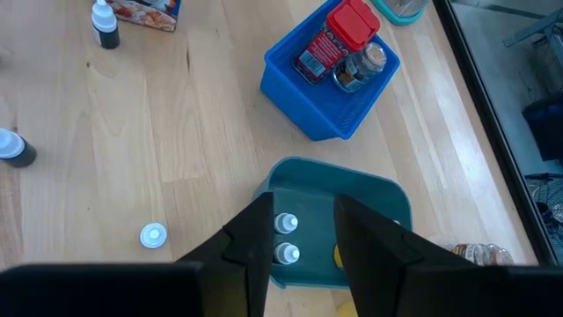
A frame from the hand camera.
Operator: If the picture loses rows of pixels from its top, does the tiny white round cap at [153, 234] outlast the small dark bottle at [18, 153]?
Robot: Yes.
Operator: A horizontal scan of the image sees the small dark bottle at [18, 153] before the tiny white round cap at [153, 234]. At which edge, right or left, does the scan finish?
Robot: Right.
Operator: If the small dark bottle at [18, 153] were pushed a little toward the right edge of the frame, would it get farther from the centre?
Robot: No.
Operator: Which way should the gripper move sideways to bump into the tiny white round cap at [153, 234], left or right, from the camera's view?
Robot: Left.
